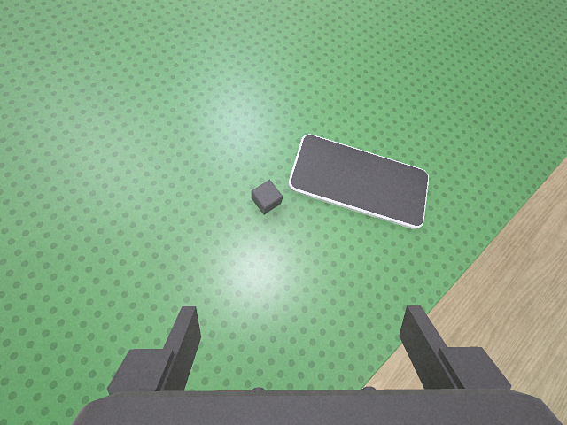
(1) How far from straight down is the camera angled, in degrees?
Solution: 19
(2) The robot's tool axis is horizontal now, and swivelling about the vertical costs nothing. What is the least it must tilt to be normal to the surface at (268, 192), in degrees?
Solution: 90
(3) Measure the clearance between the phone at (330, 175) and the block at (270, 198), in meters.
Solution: 0.018
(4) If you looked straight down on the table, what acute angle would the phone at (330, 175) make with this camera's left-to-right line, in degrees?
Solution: 16
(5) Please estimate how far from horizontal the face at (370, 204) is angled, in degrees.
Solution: 0
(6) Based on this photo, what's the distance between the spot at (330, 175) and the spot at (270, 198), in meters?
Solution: 0.077
